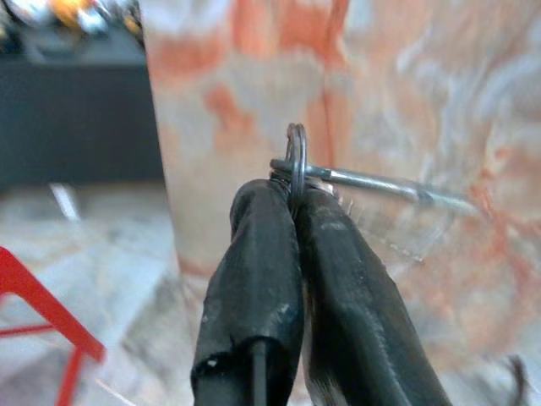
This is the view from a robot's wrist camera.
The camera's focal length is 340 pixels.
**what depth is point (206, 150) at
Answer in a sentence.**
From the viewpoint of this photo, point (206, 150) is 9.6 inches away.

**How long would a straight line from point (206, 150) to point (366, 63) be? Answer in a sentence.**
The vector from point (206, 150) to point (366, 63) has a length of 4.9 inches.

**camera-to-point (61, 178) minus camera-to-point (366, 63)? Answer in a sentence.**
The front-to-back separation from point (366, 63) back to point (61, 178) is 29.0 inches.

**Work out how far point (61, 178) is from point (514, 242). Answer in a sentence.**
Point (514, 242) lies at a distance from point (61, 178) of about 41.3 inches.

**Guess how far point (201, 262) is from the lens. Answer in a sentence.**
The depth at point (201, 262) is 12.1 inches.

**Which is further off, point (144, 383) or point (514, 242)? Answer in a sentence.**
When point (144, 383) and point (514, 242) are compared by camera distance, the farther is point (144, 383).

